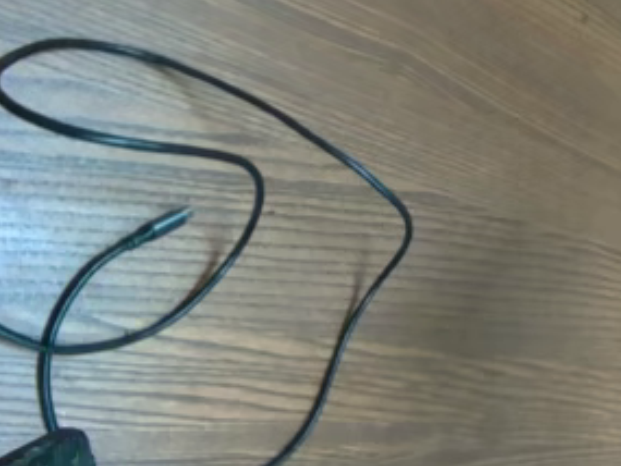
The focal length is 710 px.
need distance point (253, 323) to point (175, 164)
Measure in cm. ~10.5 centimetres
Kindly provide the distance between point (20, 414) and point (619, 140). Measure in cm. ~60.2 centimetres
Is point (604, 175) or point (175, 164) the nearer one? Point (175, 164)
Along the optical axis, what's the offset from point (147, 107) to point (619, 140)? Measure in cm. ~28.6 centimetres
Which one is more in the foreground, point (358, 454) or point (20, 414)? Point (20, 414)
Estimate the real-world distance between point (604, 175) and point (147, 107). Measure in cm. ~47.0 centimetres
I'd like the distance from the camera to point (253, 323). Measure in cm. ~44.6 centimetres
